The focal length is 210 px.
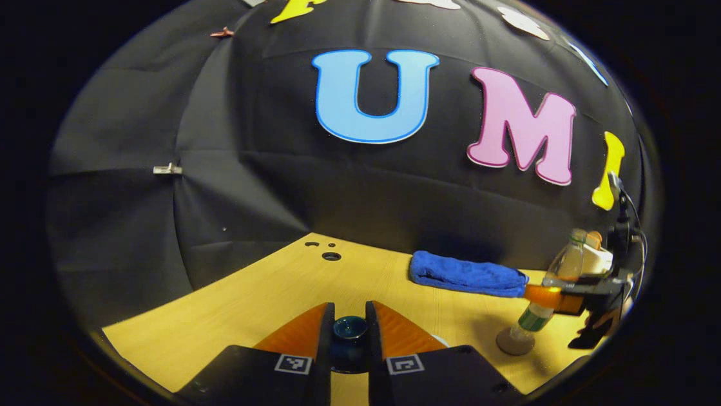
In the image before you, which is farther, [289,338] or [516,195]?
[516,195]

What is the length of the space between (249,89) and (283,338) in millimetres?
752

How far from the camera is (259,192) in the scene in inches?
25.33

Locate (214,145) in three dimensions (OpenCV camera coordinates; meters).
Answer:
(-0.494, -0.231, 0.542)

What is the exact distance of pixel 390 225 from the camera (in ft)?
1.927

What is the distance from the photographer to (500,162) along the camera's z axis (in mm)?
423

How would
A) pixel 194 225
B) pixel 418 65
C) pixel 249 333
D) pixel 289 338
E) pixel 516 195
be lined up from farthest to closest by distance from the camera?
pixel 194 225, pixel 516 195, pixel 418 65, pixel 249 333, pixel 289 338

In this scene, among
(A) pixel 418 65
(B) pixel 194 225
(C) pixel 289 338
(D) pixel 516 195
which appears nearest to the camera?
(C) pixel 289 338

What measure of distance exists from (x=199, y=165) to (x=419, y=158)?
68.4 cm

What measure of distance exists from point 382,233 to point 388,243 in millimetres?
42

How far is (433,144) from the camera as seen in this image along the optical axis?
466 millimetres

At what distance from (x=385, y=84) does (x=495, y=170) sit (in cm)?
36.9

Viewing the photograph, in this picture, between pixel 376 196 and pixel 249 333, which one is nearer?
pixel 249 333

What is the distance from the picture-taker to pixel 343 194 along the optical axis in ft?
1.930

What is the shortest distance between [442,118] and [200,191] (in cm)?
76.8

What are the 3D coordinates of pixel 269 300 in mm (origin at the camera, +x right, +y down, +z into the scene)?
(-173, 215, 325)

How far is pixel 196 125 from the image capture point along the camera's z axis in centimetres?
47.6

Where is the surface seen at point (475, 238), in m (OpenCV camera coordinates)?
(0.337, 0.115, 0.521)

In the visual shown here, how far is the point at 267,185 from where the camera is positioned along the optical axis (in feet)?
2.111

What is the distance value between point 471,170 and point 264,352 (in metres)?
0.544

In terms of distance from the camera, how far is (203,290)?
0.932ft

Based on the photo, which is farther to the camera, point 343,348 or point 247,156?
point 247,156

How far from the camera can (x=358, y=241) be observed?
64.4cm
